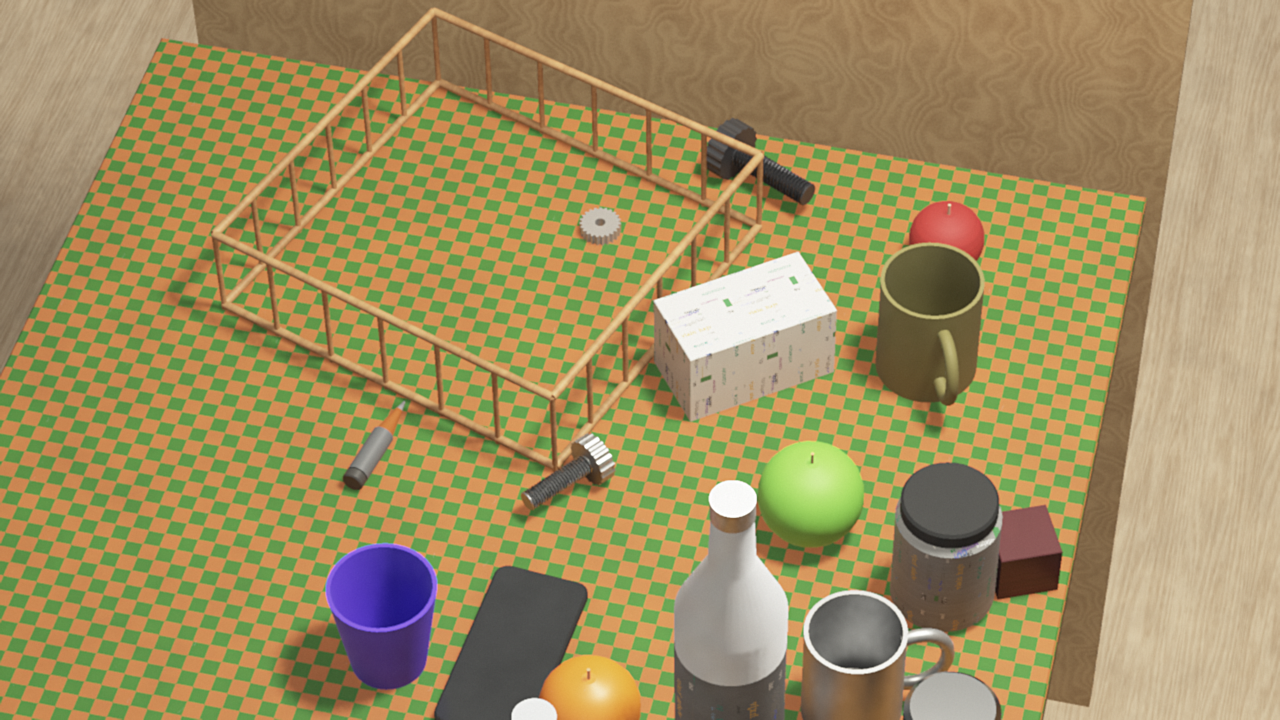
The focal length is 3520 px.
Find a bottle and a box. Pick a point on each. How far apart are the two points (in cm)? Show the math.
Bottle: at (730, 622), depth ≈ 230.9 cm
Box: at (744, 336), depth ≈ 265.8 cm
Difference in the image plane ≈ 19.1 cm
Depth difference = 265.8 - 230.9 = 34.9 cm
Total distance = √(difference in the image plane² + depth difference²) = √(19.1² + 34.9²) = 39.8 cm
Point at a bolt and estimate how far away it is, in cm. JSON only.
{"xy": [736, 161], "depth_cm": 284.7}
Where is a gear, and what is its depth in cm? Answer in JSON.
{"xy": [600, 226], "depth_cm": 282.1}
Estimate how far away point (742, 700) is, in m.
2.359
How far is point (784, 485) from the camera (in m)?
2.569
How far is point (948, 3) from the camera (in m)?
2.879
